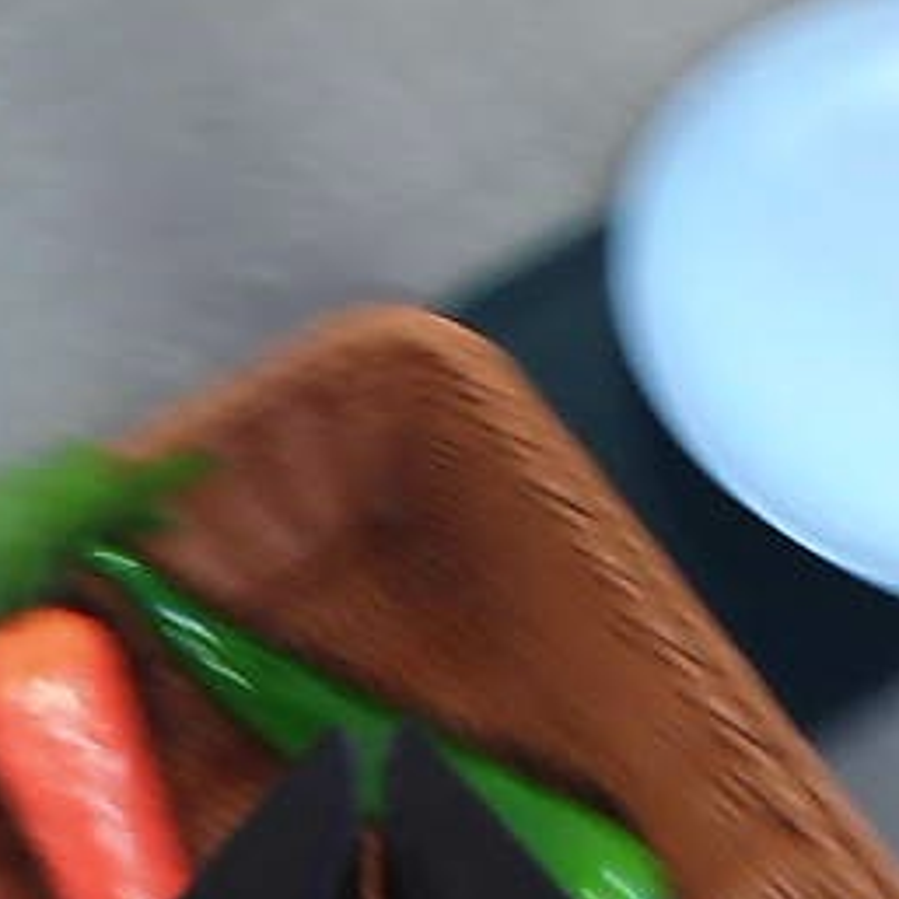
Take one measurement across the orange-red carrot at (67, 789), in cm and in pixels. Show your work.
True span ≈ 3.6 cm
Edges: (15, 817), (151, 746)
Span in the image = √((151 − 15)² + (817 − 746)²) = 153 px
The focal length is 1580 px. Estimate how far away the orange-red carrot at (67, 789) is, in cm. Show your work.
Distance from the camera = focal length × true span / span in the image = 1580 × 3.6 / 153 = 37.2 cm
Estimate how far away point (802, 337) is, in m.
0.472
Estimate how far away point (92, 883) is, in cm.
37.7
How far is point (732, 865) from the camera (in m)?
0.373
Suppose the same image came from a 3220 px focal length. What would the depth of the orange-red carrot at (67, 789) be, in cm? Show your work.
Distance from the camera = focal length × true span / span in the image = 3220 × 3.6 / 153 = 75.8 cm
